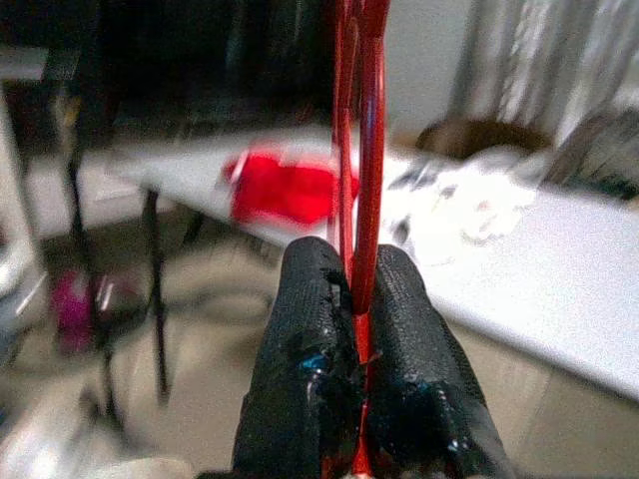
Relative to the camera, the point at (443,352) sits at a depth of 6.2 cm.
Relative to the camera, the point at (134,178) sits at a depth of 78.7 cm.
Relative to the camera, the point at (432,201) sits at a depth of 63.7 cm.
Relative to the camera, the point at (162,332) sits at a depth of 104.0 cm.
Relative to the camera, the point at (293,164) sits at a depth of 73.1 cm.
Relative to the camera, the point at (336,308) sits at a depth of 6.6 cm.
